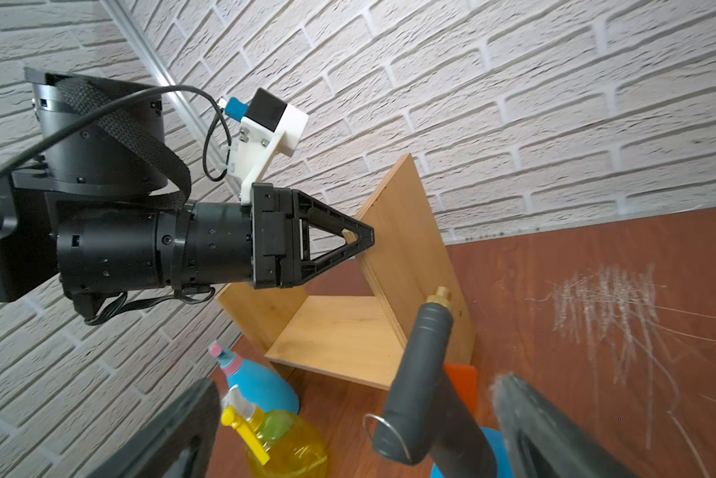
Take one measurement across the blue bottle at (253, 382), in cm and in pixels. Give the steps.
Physical span ≈ 17.3 cm
Edges: (212, 356), (298, 410)
Span in the image = sqrt((298 - 212)^2 + (410 - 356)^2) = 102 px
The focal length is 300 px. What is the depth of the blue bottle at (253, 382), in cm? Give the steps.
Depth = focal length * physical span / span in the image = 300 * 17.3 / 102 = 50.9 cm
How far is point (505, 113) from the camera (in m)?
0.544
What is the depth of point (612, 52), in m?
0.440
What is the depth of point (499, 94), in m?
0.531
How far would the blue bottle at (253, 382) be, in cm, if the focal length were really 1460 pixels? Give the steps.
Depth = focal length * physical span / span in the image = 1460 * 17.3 / 102 = 247.6 cm
